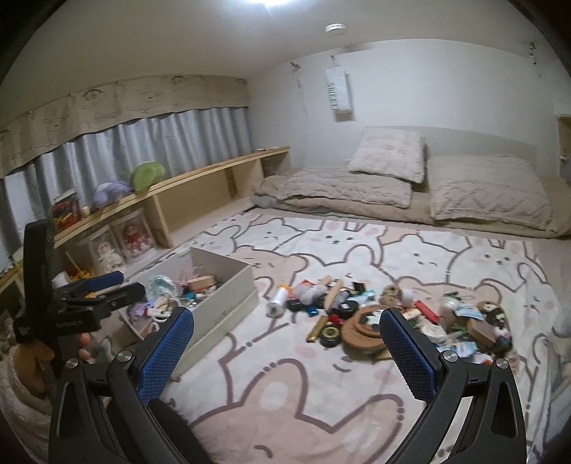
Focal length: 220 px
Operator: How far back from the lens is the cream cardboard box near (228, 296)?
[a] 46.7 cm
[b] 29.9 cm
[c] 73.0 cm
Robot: [a]
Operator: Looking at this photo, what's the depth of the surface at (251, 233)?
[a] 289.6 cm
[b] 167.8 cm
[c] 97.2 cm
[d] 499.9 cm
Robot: [c]
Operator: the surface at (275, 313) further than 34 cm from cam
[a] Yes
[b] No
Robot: [a]
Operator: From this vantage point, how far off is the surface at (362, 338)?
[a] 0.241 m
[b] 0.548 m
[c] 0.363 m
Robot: [c]
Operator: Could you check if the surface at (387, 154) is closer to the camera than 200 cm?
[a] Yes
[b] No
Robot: [a]
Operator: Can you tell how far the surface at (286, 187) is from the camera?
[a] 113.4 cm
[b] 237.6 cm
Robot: [a]
